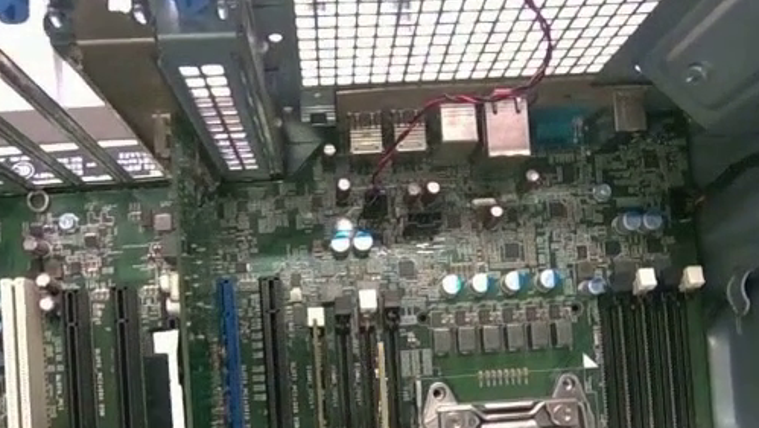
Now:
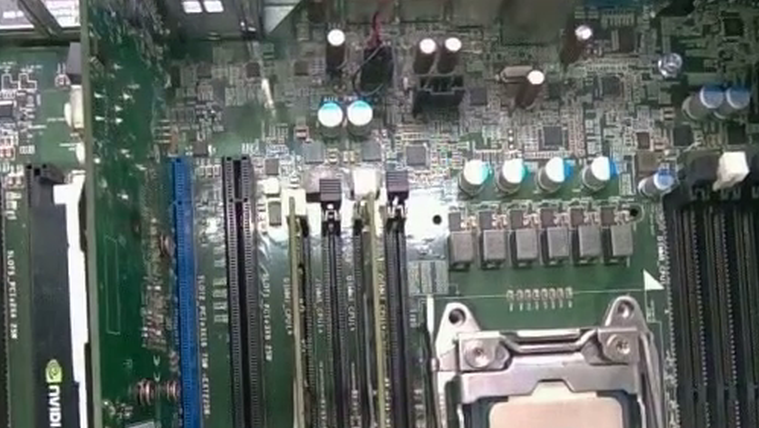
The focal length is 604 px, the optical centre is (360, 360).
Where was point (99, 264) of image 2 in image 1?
[191, 391]
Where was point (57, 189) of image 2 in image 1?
[156, 335]
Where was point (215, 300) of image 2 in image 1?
[254, 383]
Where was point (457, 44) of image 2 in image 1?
[436, 187]
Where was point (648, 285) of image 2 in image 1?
[586, 364]
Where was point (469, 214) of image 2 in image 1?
[447, 312]
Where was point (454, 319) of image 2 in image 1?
[437, 394]
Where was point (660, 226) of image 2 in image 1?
[596, 317]
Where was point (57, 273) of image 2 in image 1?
[163, 400]
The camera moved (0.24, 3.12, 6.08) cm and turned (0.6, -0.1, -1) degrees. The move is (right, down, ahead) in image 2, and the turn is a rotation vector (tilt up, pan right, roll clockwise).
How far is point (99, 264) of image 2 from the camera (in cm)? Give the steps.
In image 1: (191, 391)
Lens distortion: small
Without the rotation = (191, 391) rotated by (-0.6, 0.1, 1) degrees = (191, 394)
Shift in y = 394 - 264 = 130 px
Pixels from centre = 394 - 360 = 34 px
Depth = (focal length × move down - pixels from centre × move ahead) / shift = (604 × 3.12 - 34 × 6.08) / 130 = (1884.48 - 206.72) / 130 = 1677.76 / 130 = 12.9 cm
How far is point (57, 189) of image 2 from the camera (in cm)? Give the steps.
In image 1: (156, 335)
Lens distortion: small
Without the rotation = (156, 335) rotated by (-0.6, 0.1, 1) degrees = (158, 338)
Shift in y = 338 - 189 = 149 px
Pixels from centre = 338 - 360 = -22 px
Depth = (focal length × move down - pixels from centre × move ahead) / shift = (604 × 3.12 - (-22) × 6.08) / 149 = (1884.48 - (-133.76)) / 149 = 2018.24 / 149 = 13.5 cm
